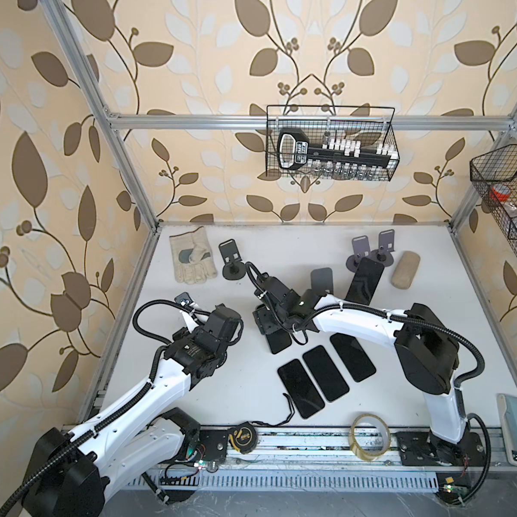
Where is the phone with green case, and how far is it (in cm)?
(318, 360), 88.9 cm
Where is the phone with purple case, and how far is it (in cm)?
(298, 384), 87.0 cm
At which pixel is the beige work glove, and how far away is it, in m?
(191, 252), 1.125 m
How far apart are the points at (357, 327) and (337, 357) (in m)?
0.376
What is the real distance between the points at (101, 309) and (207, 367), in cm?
55.2
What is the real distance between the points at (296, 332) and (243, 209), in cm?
68.5
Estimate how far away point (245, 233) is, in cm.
122.1
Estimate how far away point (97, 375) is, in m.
0.922
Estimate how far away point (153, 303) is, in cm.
71.3
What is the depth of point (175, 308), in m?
0.699
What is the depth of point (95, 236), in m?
0.906
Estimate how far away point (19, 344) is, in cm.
66.1
